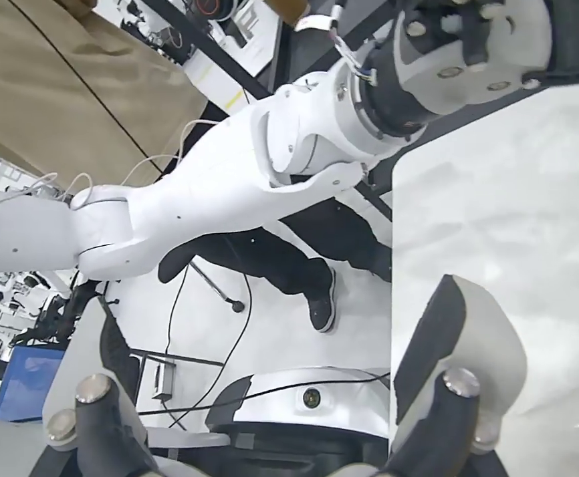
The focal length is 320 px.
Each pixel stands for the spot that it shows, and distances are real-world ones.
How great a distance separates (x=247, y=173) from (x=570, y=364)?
0.34 m

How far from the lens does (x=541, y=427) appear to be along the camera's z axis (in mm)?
267

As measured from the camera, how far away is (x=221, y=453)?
71.8 cm

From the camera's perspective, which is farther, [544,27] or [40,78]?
[40,78]

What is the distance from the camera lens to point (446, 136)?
45.7 cm

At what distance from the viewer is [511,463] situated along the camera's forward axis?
0.27 metres

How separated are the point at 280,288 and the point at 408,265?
65.5 cm

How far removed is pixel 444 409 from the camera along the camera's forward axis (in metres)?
0.07

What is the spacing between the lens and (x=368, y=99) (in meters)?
0.22

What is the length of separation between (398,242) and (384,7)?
0.32 meters

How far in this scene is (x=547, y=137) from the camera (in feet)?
1.19

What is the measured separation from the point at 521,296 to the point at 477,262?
5.7 cm

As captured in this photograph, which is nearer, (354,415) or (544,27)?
(544,27)

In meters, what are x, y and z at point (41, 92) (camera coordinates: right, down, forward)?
(-0.418, -0.245, 0.527)

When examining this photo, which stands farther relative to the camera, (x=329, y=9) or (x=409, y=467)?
(x=329, y=9)

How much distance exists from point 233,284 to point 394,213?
1.25 metres

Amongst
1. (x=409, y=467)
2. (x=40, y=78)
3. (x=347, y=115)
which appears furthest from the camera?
(x=40, y=78)

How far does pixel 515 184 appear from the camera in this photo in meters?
0.37

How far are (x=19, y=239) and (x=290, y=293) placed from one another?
0.80 metres

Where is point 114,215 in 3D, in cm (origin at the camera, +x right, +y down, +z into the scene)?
(-21.0, -2.6, 38.0)

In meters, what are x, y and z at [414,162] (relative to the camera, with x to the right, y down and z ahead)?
(0.179, -0.108, 0.476)

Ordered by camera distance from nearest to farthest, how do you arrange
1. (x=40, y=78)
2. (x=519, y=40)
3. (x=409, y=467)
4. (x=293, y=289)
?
1. (x=409, y=467)
2. (x=519, y=40)
3. (x=40, y=78)
4. (x=293, y=289)

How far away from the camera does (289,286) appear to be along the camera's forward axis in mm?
1025
